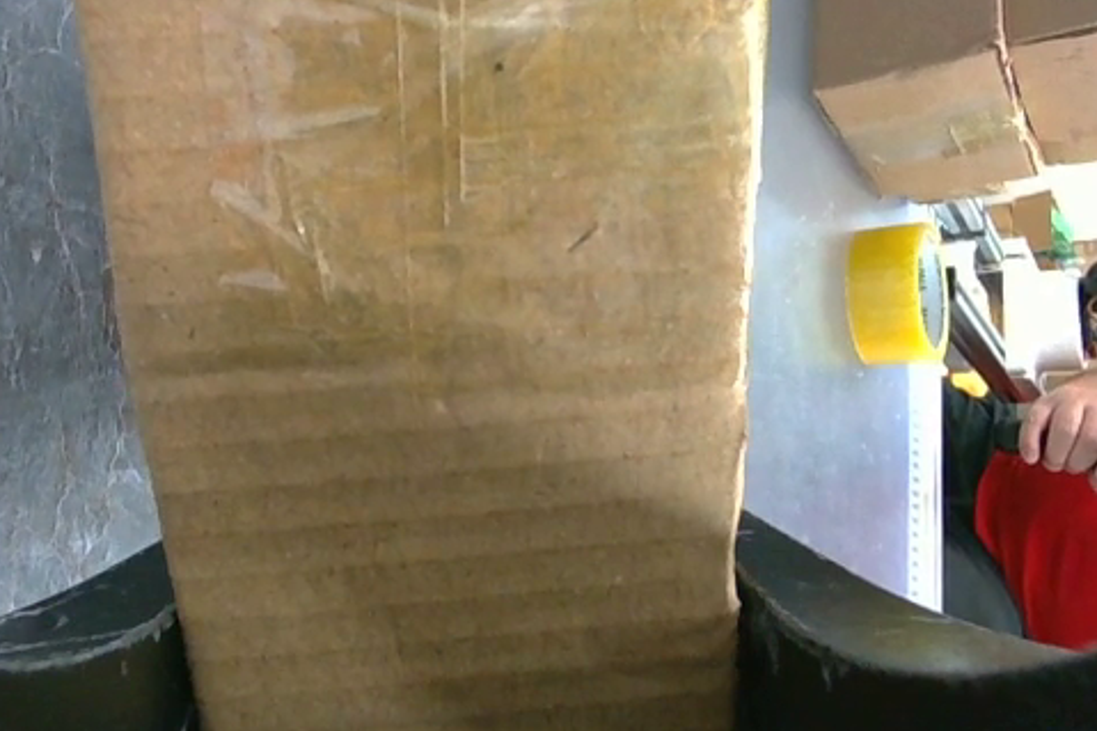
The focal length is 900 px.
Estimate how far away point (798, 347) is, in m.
0.510
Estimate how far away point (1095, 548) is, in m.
0.956
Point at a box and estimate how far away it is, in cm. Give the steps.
Pixel: (433, 319)
Edges: (141, 424), (745, 340)
Size in pixels = √((745 - 141)² + (424 - 340)²) = 610 px
Physical size ≈ 5.1 cm
Depth = focal length × physical size / size in pixels = 900 × 5.1 / 610 = 7.5 cm
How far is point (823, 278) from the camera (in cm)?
55.6
